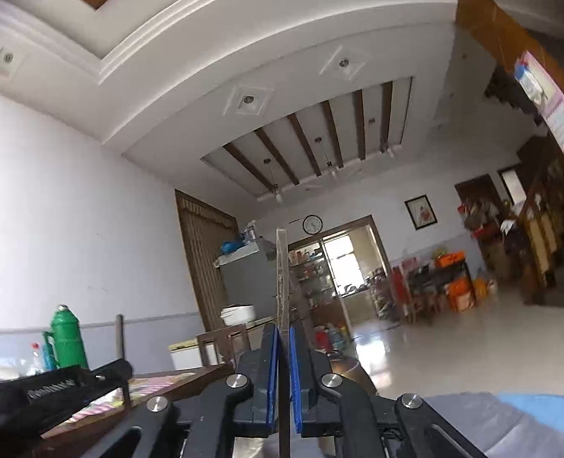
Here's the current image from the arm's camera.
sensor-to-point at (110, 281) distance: 1.55 meters
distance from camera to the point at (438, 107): 3.09 meters
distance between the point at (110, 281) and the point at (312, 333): 2.98 meters
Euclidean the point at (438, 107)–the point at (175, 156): 3.67 meters
